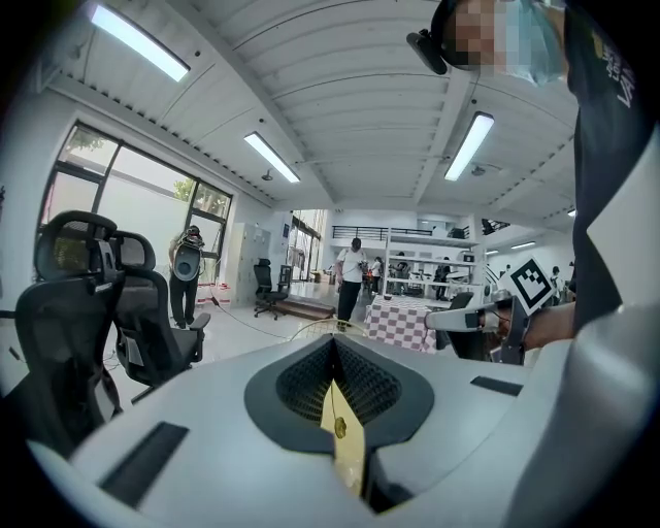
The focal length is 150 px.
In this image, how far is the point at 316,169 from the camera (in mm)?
2711

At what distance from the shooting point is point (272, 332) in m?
2.333

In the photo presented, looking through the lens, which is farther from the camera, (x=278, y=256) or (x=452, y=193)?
(x=278, y=256)

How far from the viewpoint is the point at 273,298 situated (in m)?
2.934

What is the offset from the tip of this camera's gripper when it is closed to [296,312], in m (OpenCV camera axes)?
(-0.781, 1.116, 3.270)

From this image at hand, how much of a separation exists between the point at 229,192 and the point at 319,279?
3.918 m

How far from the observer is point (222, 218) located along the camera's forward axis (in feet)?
10.698

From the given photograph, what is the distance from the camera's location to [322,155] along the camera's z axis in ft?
7.823

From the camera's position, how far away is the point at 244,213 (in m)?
3.639

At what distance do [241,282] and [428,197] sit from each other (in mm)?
4854

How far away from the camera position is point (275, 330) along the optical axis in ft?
7.962

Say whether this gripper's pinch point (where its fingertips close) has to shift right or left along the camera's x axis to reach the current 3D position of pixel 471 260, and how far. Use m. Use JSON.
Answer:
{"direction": "right", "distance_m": 2.896}

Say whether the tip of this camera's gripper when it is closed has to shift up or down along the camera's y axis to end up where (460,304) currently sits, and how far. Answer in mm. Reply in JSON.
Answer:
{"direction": "down", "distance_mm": 411}

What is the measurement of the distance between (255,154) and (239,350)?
3.179 m

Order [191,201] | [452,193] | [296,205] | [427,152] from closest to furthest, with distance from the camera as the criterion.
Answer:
[427,152] → [191,201] → [452,193] → [296,205]

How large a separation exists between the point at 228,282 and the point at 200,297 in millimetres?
719

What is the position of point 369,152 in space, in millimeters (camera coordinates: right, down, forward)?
(630, -1771, 2189)

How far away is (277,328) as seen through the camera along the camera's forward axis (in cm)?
252.2

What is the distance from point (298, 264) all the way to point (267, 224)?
1.677m

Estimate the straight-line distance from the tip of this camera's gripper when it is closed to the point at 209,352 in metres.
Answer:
2.210

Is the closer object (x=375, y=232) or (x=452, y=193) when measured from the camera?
(x=452, y=193)

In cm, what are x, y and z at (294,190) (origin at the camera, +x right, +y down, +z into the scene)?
(-94.7, -185.6, 381.1)

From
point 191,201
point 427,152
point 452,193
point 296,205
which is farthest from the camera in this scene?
point 296,205

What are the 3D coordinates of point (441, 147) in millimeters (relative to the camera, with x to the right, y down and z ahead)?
(1485, -1518, 1548)

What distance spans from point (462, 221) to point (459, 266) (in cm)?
387.6

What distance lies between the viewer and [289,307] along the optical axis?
353.8cm

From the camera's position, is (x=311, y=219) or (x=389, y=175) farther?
(x=311, y=219)
